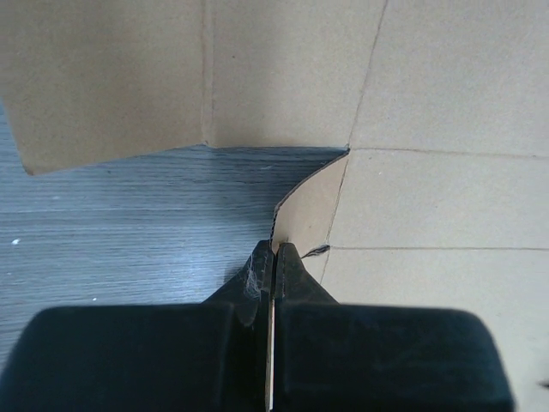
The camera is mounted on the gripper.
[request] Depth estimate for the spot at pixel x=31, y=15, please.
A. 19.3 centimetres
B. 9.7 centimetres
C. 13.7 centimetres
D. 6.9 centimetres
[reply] B.
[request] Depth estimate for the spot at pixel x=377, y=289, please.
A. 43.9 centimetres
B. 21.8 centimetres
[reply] B.
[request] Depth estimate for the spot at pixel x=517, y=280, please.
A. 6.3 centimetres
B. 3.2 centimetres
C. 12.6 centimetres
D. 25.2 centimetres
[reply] D.
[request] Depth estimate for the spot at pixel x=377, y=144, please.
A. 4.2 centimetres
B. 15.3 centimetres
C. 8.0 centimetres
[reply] B.
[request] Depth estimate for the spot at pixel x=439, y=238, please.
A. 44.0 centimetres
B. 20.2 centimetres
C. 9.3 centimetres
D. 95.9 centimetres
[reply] B.
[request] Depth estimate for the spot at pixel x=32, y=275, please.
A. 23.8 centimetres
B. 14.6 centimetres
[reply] B.
